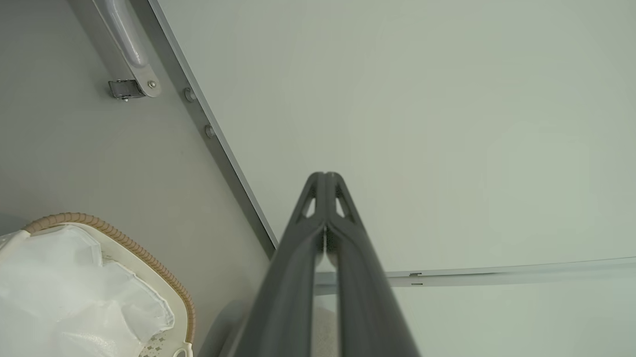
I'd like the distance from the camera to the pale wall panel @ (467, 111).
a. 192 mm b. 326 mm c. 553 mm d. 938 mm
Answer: c
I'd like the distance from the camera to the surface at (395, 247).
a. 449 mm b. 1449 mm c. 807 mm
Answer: c
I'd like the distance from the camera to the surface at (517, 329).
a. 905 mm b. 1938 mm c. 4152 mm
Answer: a
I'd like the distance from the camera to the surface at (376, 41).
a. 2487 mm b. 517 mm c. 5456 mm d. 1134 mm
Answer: b
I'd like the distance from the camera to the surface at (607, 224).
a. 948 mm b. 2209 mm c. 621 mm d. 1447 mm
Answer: c
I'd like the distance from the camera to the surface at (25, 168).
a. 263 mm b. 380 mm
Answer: b
